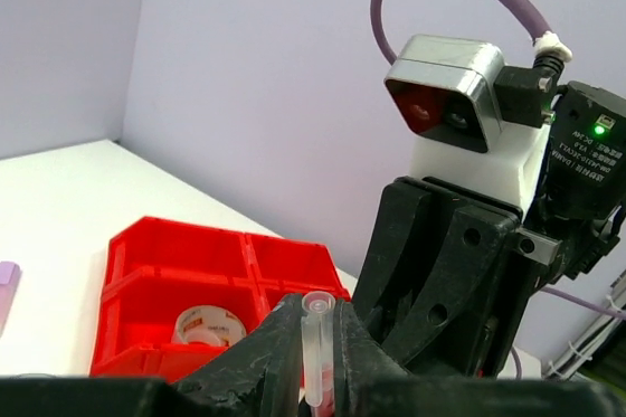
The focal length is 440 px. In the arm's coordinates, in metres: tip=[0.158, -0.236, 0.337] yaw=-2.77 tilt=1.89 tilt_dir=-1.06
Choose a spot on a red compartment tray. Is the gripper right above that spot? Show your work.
Red compartment tray: at (249, 274)
Going straight down, the gripper lands at: (317, 310)
Error right in the image ≈ -0.018 m
Error up in the image ≈ 0.372 m
Image right, in the arm's axes = (cos(yaw), sin(yaw)) = (cos(-2.77), sin(-2.77)) = (-0.932, -0.363)
Image up, in the arm's axes = (-sin(yaw), cos(yaw)) = (0.363, -0.932)
Move = error right * image right + error up * image up = -0.018 * (-0.932, -0.363) + 0.372 * (0.363, -0.932) = (0.152, -0.340) m
Goal = tip + move = (0.158, -0.236) + (0.152, -0.340) = (0.310, -0.576) m
Distance to move = sqrt(0.152^2 + (-0.340)^2) = 0.372 m
Lined up (within 0.02 m)? 0.372 >= 0.02, so no
